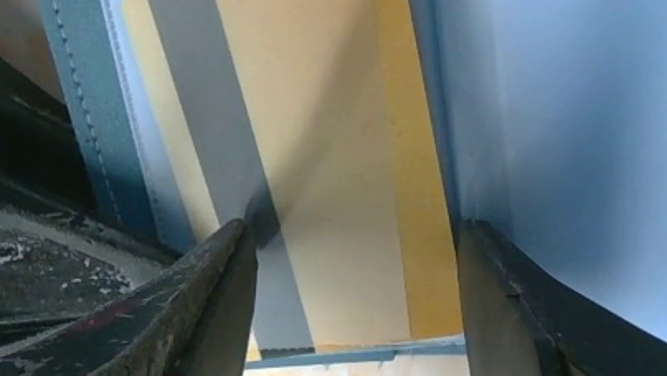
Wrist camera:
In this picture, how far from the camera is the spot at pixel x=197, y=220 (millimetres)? Approx. 154mm.
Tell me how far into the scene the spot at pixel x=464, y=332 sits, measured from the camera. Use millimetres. Approx. 148mm.
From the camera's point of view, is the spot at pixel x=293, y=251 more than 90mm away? Yep.
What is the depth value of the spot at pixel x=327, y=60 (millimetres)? Approx. 136mm.
